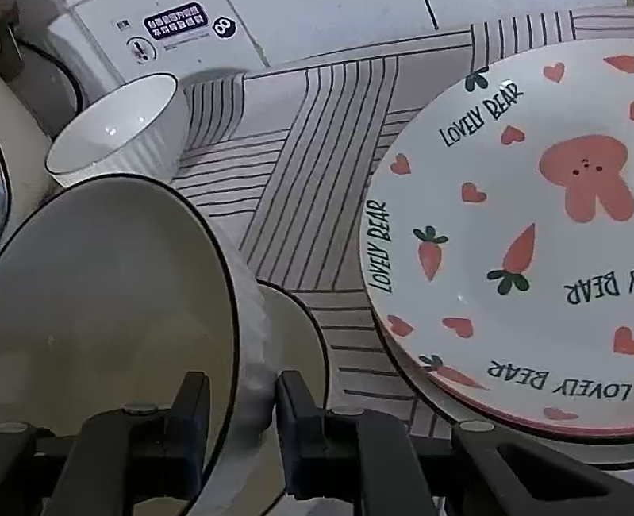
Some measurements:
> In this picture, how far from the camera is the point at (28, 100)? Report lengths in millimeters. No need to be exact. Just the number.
554
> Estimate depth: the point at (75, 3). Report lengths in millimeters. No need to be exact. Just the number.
470
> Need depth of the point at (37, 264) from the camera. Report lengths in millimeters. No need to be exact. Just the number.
172
